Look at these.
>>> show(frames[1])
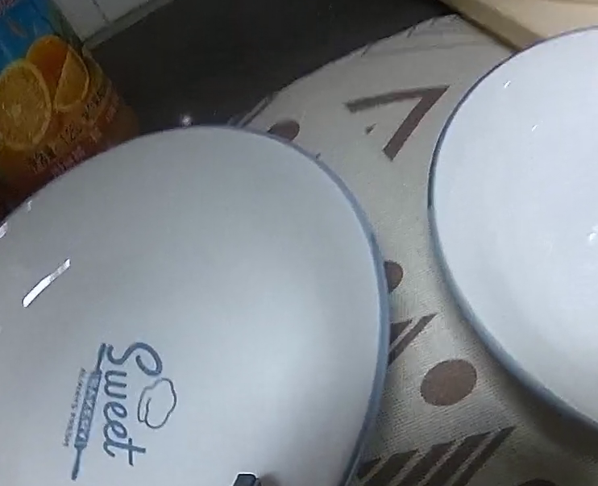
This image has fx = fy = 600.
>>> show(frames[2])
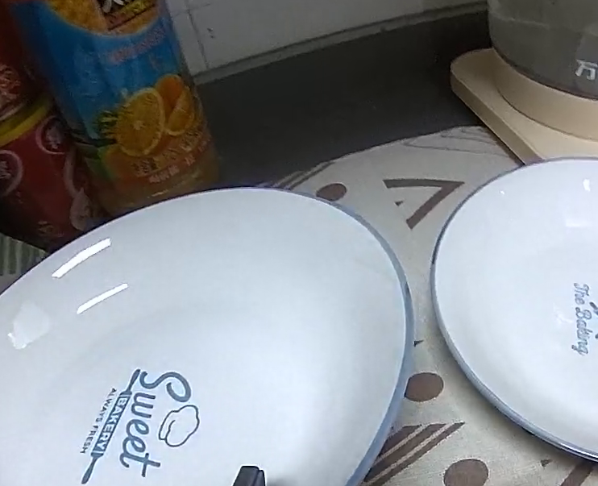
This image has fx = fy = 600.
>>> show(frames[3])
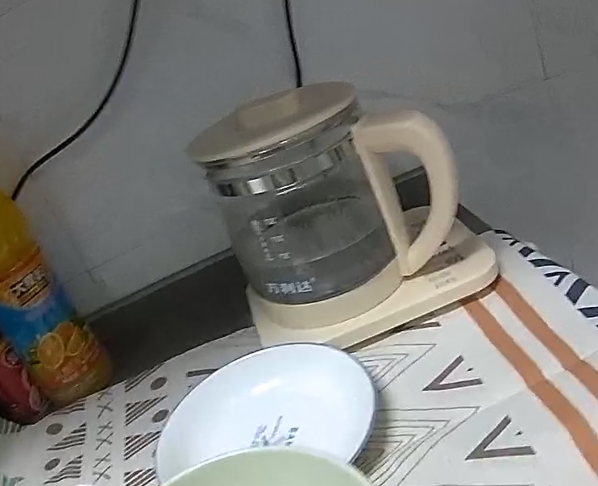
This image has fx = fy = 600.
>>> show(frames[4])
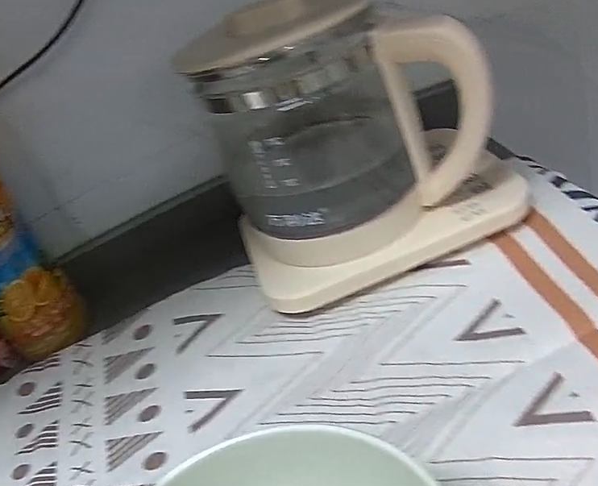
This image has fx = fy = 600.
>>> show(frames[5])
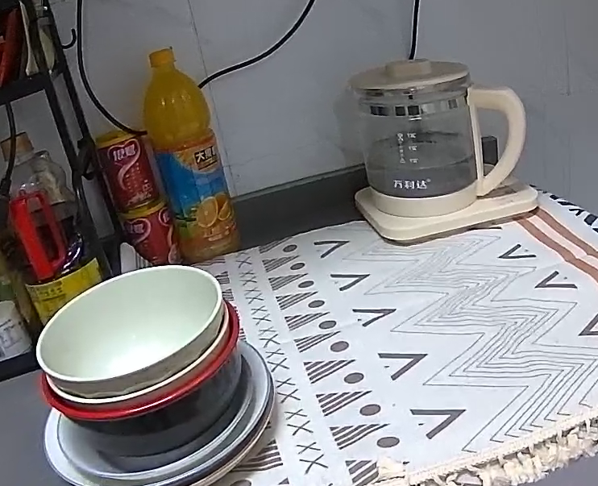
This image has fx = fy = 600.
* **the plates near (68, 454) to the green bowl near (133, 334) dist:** 0.12m
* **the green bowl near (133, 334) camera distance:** 0.50m
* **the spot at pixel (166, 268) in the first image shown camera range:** 0.22m
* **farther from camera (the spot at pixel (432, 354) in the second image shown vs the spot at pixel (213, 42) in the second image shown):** the spot at pixel (213, 42) in the second image shown
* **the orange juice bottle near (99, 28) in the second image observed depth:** 0.27m
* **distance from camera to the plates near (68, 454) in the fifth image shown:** 0.43m
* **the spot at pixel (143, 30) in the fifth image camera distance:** 0.73m
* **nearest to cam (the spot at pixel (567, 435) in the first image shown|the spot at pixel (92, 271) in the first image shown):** the spot at pixel (567, 435) in the first image shown
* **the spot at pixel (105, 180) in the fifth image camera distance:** 0.76m
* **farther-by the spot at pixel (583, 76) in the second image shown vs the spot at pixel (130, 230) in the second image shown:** 0.05m
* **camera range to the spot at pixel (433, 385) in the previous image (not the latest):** 0.35m
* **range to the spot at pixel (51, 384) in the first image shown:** 0.22m
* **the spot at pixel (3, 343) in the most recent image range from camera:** 0.63m
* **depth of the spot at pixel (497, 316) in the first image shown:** 0.15m
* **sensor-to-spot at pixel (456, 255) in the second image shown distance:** 0.26m
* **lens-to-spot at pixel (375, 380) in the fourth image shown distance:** 0.37m
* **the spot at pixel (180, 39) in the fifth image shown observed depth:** 0.74m
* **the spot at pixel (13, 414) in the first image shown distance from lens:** 0.21m
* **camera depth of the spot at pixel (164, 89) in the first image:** 0.30m
